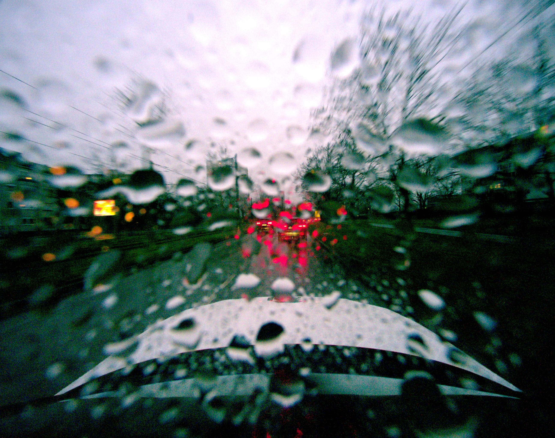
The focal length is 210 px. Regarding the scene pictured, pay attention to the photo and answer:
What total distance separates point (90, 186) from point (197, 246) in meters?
64.2

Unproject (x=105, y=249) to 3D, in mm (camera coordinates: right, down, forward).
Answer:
(-9503, 1677, 11194)

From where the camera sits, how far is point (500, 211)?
2924cm

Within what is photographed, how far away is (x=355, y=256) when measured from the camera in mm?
7190

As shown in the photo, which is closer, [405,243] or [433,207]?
[405,243]

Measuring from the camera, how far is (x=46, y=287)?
439 centimetres

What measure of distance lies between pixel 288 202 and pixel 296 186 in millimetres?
18155

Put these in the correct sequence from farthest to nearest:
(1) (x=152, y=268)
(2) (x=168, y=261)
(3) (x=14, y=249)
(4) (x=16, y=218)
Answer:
1. (4) (x=16, y=218)
2. (3) (x=14, y=249)
3. (2) (x=168, y=261)
4. (1) (x=152, y=268)

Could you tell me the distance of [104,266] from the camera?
610 cm

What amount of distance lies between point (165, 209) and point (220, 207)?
34.8 meters

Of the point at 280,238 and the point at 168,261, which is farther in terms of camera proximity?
the point at 280,238

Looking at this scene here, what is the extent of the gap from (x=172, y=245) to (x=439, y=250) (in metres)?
12.5

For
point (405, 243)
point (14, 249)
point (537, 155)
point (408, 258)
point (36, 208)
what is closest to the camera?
point (408, 258)

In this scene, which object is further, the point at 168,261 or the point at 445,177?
the point at 445,177

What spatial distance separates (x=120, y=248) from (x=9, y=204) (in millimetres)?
45912

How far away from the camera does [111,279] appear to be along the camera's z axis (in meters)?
5.53

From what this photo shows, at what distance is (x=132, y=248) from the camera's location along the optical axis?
1109 centimetres

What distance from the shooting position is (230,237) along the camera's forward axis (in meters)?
16.2

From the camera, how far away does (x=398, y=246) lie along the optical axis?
27.6ft

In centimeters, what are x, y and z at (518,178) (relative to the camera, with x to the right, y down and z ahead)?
(1619, -268, 1419)

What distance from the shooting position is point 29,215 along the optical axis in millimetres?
38400

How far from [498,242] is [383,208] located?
56827 mm

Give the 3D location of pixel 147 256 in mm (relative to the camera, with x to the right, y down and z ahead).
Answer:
(-4996, 1421, 7737)
